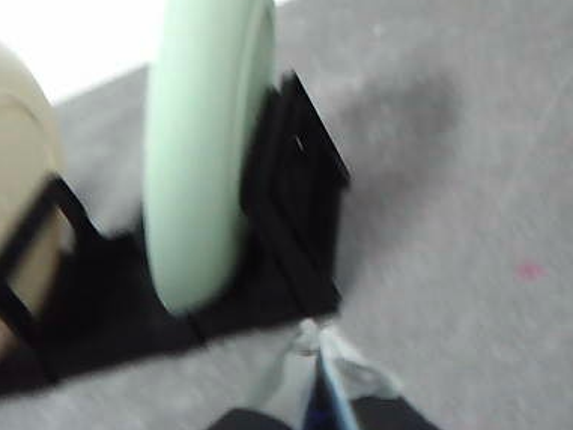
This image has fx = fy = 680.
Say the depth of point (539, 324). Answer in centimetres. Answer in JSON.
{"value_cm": 27.1}
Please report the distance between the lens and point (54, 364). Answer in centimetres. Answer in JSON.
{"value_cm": 39.1}
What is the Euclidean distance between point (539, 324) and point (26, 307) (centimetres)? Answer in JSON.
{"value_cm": 28.3}
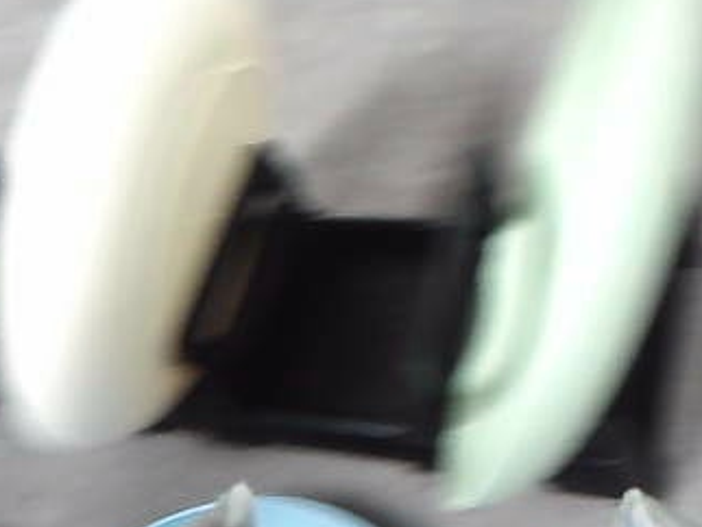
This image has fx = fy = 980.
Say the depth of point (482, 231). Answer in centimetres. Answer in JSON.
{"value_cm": 38.1}
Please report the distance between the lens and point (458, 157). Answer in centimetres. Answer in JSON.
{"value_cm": 47.6}
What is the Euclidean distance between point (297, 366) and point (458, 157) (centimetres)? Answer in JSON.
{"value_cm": 12.9}
